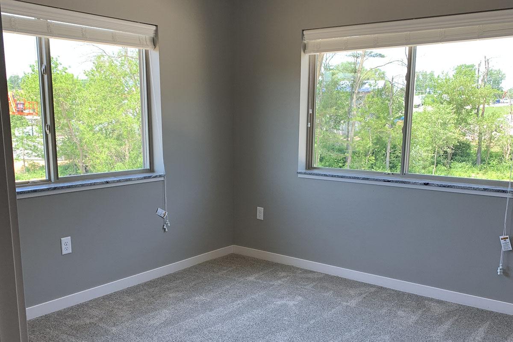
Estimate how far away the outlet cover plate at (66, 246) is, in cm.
266.6
